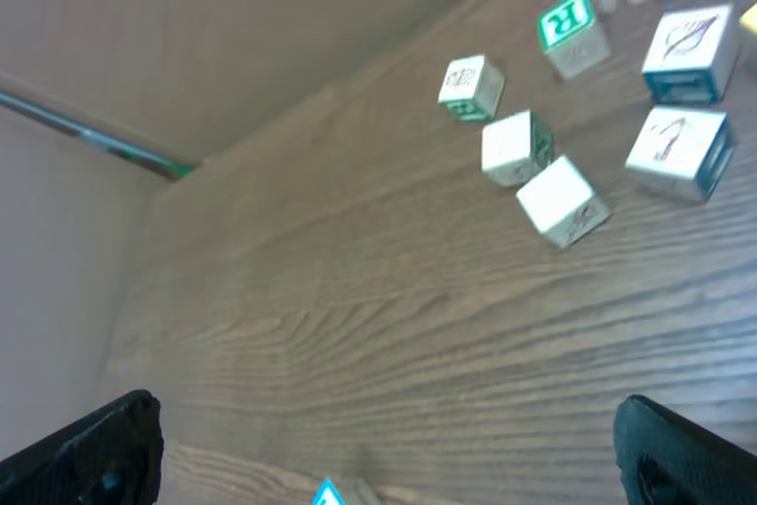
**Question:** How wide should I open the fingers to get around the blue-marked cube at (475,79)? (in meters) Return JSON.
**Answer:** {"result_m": 0.039}

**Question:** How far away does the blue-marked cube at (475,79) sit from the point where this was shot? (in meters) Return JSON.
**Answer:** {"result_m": 0.295}

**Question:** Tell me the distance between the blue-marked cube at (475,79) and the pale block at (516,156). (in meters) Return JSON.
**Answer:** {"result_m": 0.074}

